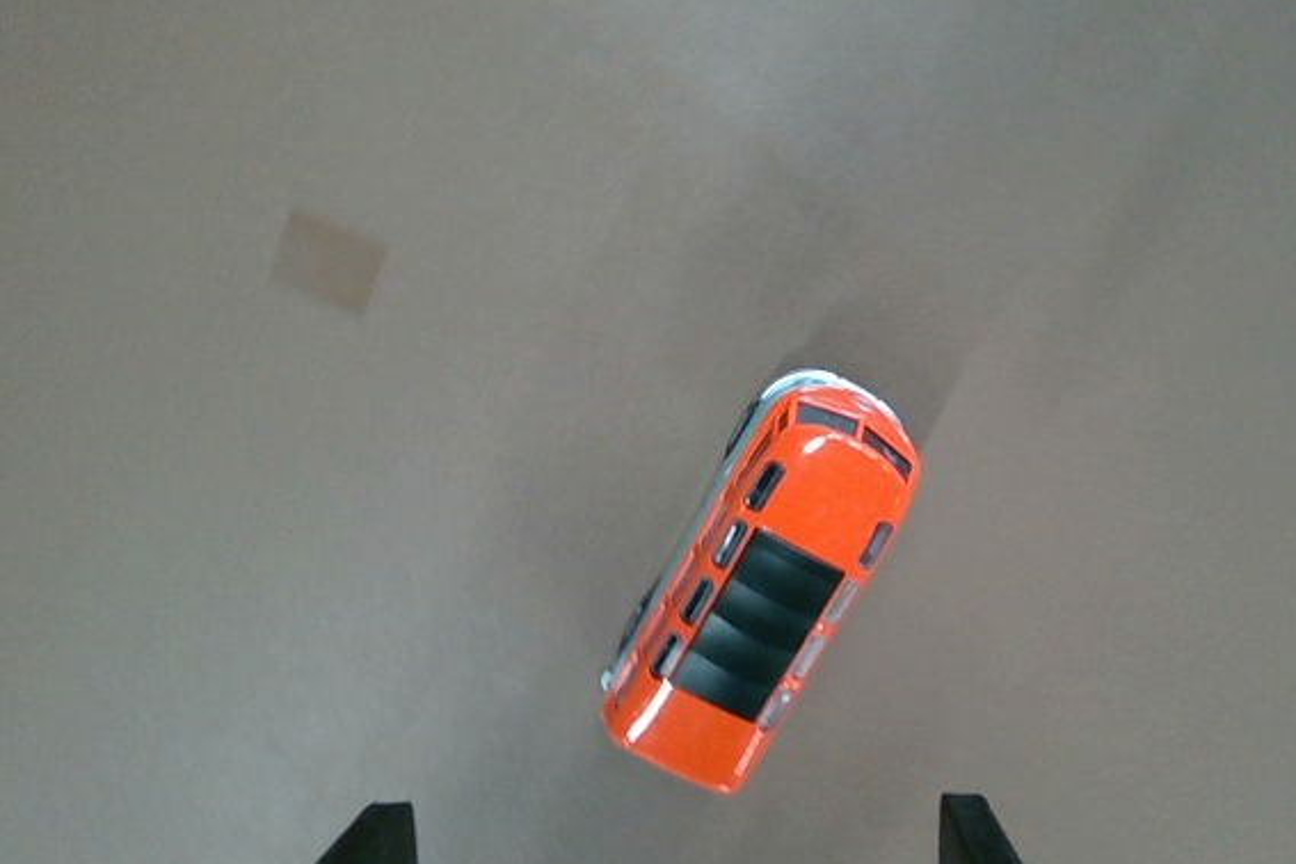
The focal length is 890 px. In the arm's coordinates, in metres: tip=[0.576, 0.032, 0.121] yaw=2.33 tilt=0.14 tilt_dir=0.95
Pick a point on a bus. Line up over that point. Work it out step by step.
Bus: pixel (764, 600)
Spot straight below the gripper: (692, 644)
Offset right in the picture ~ 0.019 m
Offset up in the picture ~ 0.012 m
Picture right, in the arm's axes = (cos(yaw), sin(yaw)) = (cos(2.33), sin(2.33)) = (-0.688, 0.725)
Picture up, in the arm's axes = (-sin(yaw), cos(yaw)) = (-0.725, -0.688)
Move = offset right * picture right + offset up * picture up = 0.019 * (-0.688, 0.725) + 0.012 * (-0.725, -0.688) = (-0.022, 0.006) m
Goal = tip + move = (0.576, 0.032) + (-0.022, 0.006) = (0.554, 0.038) m
Length of the move = sqrt((-0.022)**2 + 0.006**2) = 0.023 m
Lined up before the move (within 0.02 m)? 0.023 >= 0.02, so no
